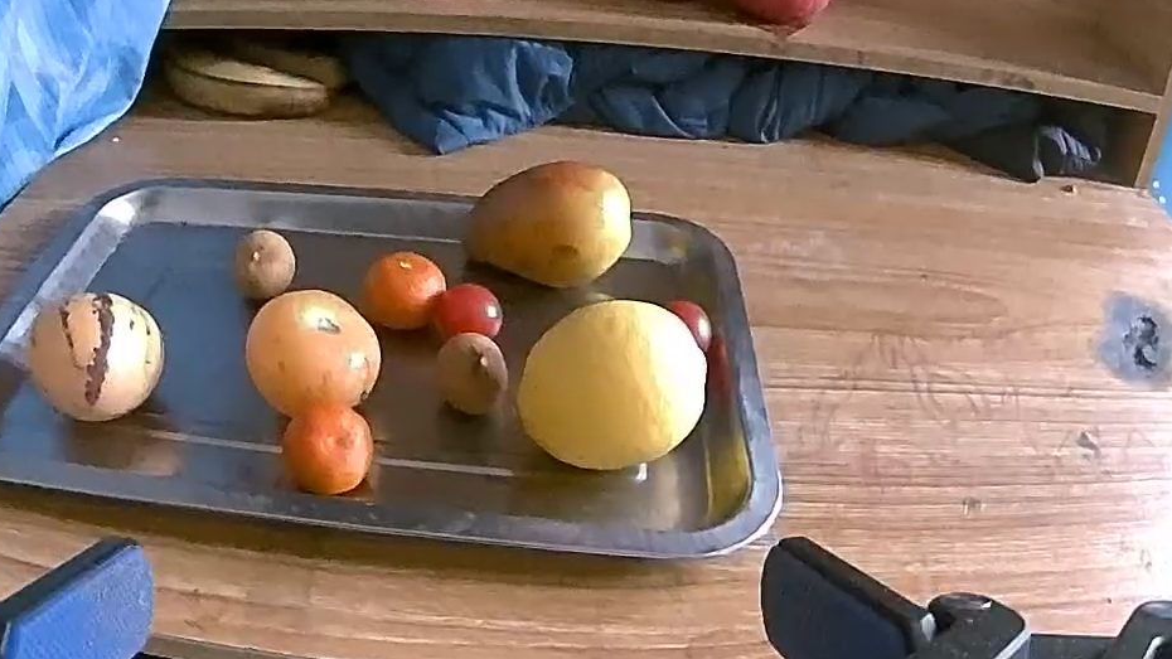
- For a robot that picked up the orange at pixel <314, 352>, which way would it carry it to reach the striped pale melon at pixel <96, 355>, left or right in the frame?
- Left
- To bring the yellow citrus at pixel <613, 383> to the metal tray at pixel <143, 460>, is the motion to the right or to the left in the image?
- Left
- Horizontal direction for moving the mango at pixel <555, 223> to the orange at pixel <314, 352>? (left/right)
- Left
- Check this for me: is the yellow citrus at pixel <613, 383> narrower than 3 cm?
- No
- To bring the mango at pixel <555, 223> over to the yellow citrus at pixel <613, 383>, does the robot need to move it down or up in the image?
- Down
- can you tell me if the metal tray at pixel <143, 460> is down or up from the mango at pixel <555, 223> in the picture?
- Down
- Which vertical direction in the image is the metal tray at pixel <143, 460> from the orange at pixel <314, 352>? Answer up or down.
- Down
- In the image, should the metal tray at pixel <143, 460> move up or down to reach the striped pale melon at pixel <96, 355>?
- Up
